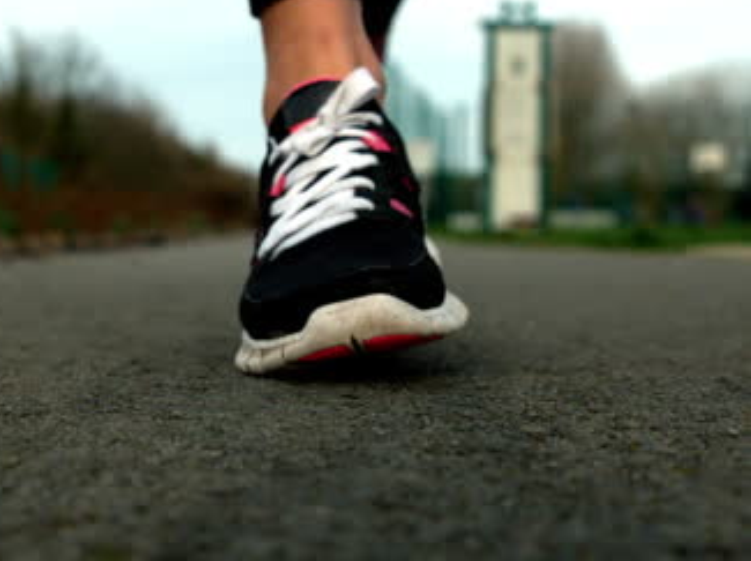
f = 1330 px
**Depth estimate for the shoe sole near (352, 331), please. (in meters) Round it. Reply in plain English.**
Relative to the camera, the shoe sole near (352, 331) sits at a depth of 0.58 m.

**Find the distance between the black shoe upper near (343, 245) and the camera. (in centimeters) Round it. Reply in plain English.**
Measured from the camera, the black shoe upper near (343, 245) is 61 cm away.

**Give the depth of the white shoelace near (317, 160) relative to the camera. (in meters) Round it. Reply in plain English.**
Measured from the camera, the white shoelace near (317, 160) is 0.65 m away.

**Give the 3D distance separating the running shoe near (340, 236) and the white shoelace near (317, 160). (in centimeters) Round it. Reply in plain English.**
The running shoe near (340, 236) and the white shoelace near (317, 160) sit about 5 cm from each other.

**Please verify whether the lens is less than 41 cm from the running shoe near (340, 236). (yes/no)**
no

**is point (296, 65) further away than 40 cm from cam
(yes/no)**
yes

